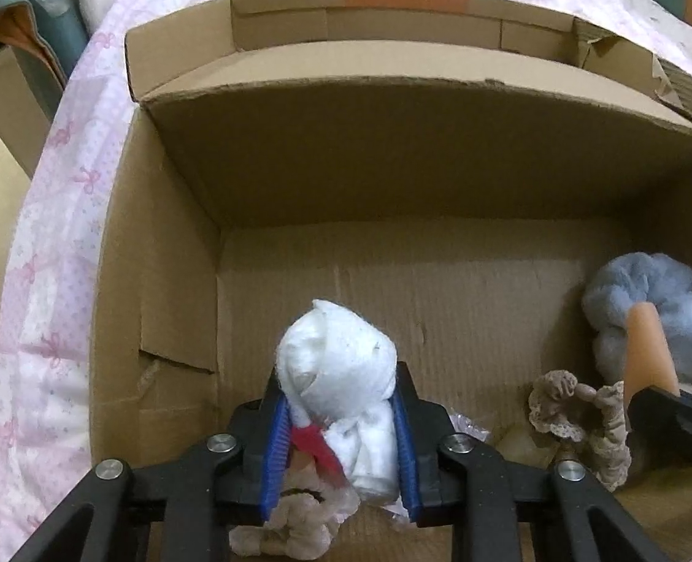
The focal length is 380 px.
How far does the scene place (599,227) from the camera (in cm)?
21.1

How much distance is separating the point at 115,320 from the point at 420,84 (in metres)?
0.119

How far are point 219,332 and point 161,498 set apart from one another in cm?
12.8

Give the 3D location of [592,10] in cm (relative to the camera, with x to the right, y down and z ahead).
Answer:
(50.8, -54.8, 49.5)

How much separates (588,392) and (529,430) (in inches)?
1.47

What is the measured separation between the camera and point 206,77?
0.122m

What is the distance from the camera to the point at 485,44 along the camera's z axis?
0.245m

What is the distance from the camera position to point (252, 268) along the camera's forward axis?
0.648ft

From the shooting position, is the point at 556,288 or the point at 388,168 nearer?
the point at 388,168

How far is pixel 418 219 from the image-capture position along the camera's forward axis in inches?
8.14

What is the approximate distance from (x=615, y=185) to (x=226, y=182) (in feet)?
0.674

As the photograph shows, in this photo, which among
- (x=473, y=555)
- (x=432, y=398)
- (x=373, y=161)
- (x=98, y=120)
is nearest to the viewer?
(x=473, y=555)

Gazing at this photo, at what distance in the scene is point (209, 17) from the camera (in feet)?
0.586

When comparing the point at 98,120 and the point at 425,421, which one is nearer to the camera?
the point at 425,421

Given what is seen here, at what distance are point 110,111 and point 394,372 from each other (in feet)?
1.066

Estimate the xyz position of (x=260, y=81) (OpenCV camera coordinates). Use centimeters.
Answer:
(-2.8, -6.4, 10.8)

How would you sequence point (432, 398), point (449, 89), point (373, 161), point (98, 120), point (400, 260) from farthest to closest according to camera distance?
point (98, 120)
point (400, 260)
point (432, 398)
point (373, 161)
point (449, 89)

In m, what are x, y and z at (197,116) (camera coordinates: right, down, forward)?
(-0.052, -0.057, 0.116)

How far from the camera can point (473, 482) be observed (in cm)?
6.7

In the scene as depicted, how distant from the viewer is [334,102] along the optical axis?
0.117 meters

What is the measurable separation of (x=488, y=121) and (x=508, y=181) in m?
0.050

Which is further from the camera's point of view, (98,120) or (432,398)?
(98,120)

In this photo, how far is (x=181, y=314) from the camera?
143mm
